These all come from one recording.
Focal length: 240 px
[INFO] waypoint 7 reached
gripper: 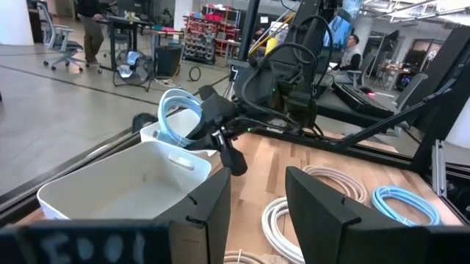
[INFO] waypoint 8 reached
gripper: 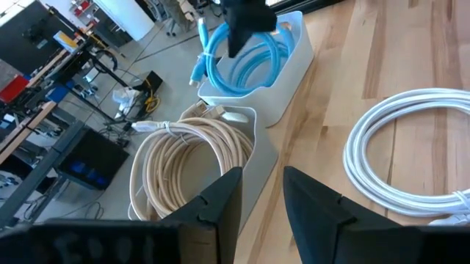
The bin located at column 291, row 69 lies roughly 33.5cm from the fingertips.
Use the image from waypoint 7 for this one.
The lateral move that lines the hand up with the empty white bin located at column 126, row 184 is 19.8cm left.
